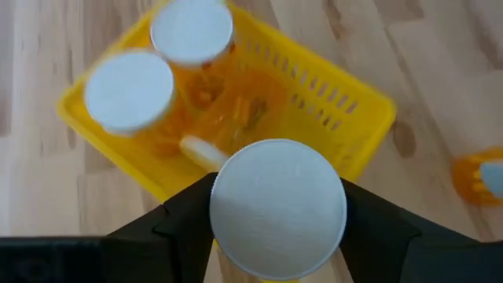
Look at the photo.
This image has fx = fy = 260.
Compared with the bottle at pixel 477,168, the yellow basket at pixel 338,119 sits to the left in the photo.
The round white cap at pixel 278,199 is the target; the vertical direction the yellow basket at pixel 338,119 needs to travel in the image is down.
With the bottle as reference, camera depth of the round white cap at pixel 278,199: closer.
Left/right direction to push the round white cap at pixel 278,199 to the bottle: right.
